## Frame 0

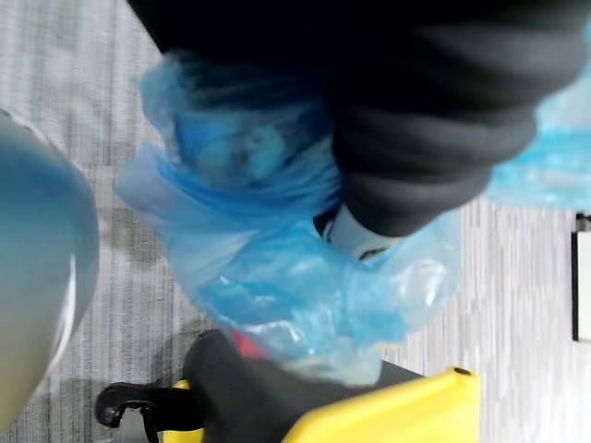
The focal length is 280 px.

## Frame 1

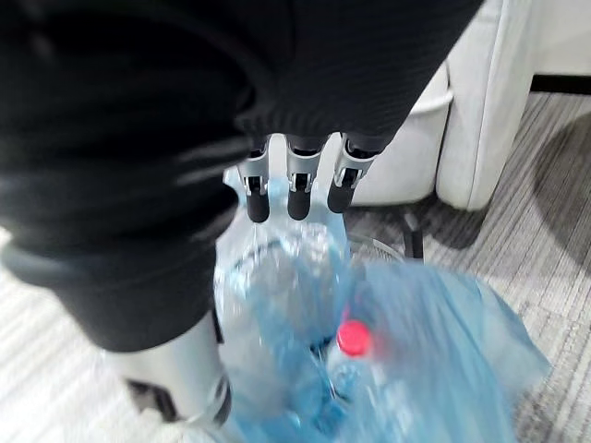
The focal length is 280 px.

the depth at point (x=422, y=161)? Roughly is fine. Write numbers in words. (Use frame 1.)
Fourteen inches.
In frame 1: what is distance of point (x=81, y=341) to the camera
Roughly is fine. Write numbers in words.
Twenty-three inches.
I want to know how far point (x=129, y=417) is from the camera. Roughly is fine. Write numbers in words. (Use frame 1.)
Eighteen inches.
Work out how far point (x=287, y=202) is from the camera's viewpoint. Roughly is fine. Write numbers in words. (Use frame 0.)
Three inches.
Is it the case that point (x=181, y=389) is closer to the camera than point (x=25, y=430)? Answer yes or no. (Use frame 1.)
Yes.
